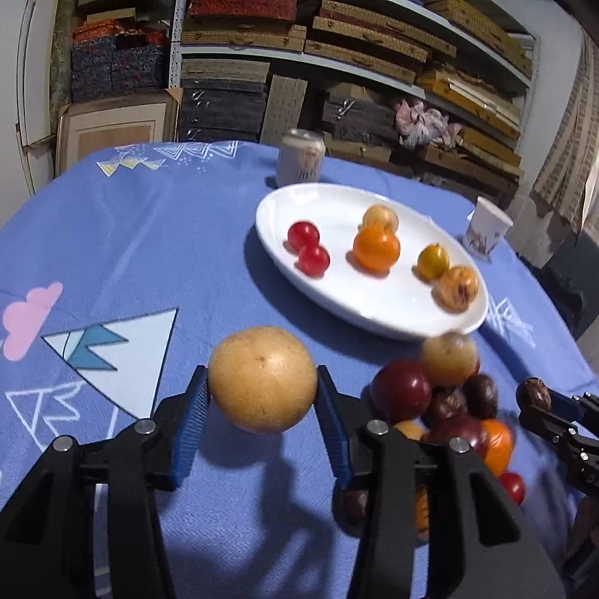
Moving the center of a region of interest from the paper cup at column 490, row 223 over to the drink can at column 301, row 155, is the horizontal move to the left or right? Left
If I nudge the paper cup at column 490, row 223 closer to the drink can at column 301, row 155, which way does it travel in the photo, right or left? Left
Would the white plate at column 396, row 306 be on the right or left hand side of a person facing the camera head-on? Left
